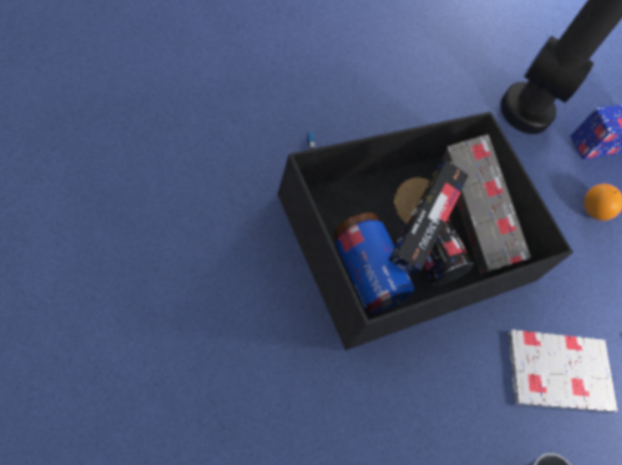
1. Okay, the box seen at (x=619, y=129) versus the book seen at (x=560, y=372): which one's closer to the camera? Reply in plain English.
The book is closer.
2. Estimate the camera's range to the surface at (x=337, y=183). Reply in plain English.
Depth: 1107mm.
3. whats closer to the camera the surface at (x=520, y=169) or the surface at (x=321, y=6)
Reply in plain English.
The surface at (x=520, y=169), by the look of it.
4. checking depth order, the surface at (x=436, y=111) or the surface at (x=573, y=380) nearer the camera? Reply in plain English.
Going with the surface at (x=573, y=380).
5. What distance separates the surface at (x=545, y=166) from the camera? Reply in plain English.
I'd say 1240mm.
